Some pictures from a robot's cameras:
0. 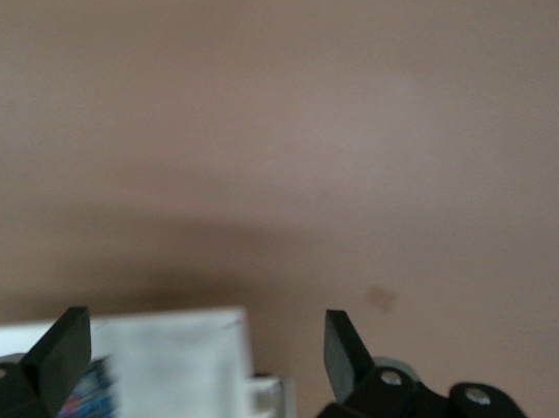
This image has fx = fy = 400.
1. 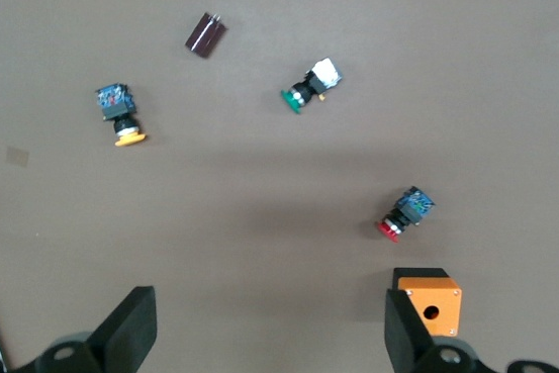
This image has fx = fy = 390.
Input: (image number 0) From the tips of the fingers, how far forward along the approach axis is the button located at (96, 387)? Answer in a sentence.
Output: It's 81 mm.
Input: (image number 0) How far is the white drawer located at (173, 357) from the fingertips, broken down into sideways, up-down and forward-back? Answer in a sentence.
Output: You'd move 29 mm left, 70 mm down and 84 mm forward.
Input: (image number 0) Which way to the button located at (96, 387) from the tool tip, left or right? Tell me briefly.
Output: Left, no doubt.
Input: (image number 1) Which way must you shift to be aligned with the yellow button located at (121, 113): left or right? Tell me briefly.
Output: Left, as far as I can tell.
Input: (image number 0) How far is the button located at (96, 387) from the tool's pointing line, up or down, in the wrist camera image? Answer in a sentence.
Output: Nudge it 88 mm down.
